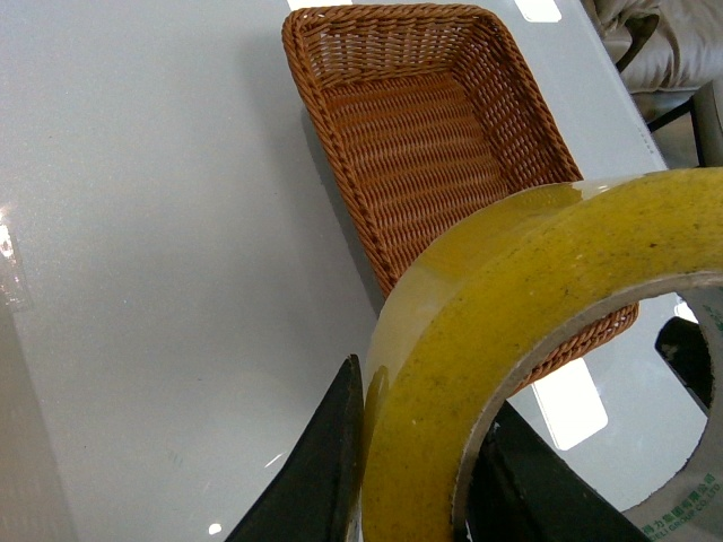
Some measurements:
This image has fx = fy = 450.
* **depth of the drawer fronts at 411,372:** can't see any drawer fronts
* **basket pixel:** 407,125
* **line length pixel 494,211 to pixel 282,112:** 13.8 inches
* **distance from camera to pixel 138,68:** 14.6 inches
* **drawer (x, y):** no drawer in view
